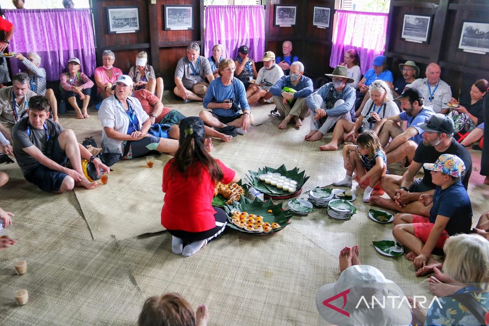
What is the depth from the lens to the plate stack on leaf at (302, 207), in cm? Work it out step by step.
Edge pixels: (287, 206), (313, 206)
Actual span parallel to the image plane ≈ 25.0 cm
Span in the image = 313 − 287 = 26 px
Focal length ≈ 410 px
Distance from the camera = focal length × actual span ÷ span in the image = 410 × 25.0 ÷ 26 = 394.2 cm
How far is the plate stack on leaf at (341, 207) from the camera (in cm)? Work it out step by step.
Edge pixels: (327, 209), (356, 209)
Actual span parallel to the image plane ≈ 28.5 cm
Span in the image = 356 − 327 = 29 px
Distance from the camera = focal length × actual span ÷ span in the image = 410 × 28.5 ÷ 29 = 402.9 cm
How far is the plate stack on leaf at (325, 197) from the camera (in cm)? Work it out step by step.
Edge pixels: (308, 199), (342, 190)
Actual span parallel to the image plane ≈ 35.2 cm
Span in the image = √((342 − 308)² + (199 − 190)²) = 35 px
Distance from the camera = focal length × actual span ÷ span in the image = 410 × 35.2 ÷ 35 = 412.3 cm
